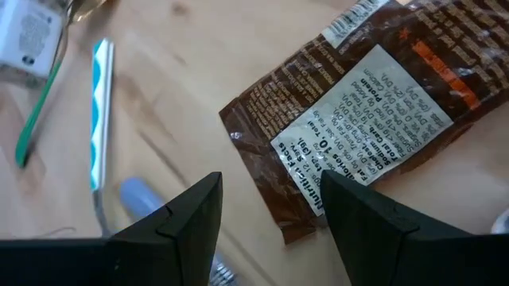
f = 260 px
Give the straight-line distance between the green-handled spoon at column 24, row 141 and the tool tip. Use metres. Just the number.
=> 0.253
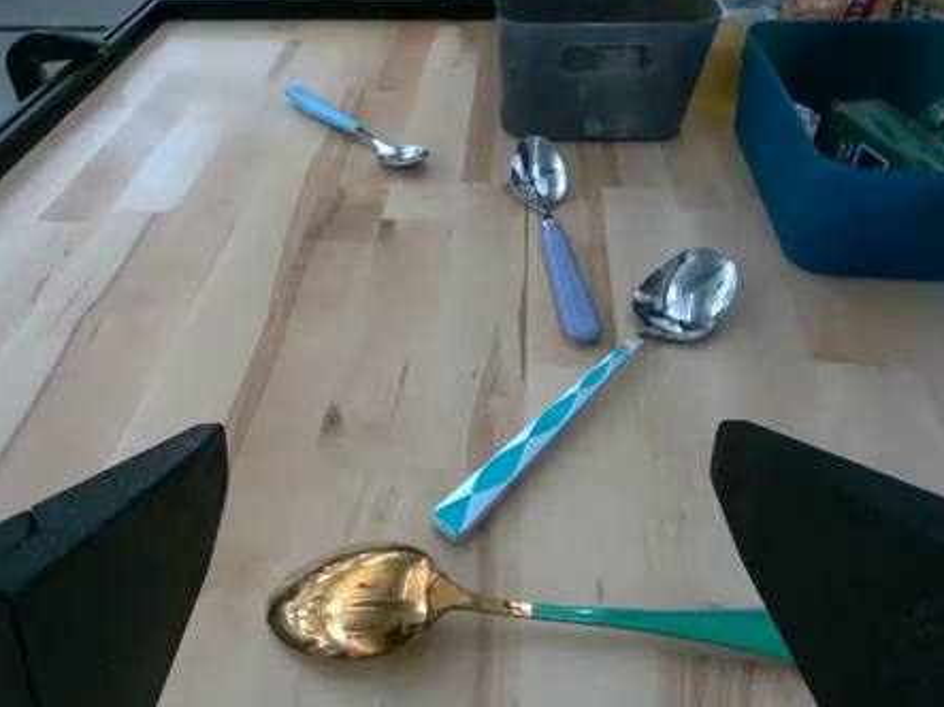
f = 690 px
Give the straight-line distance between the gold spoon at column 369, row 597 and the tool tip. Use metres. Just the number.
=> 0.147
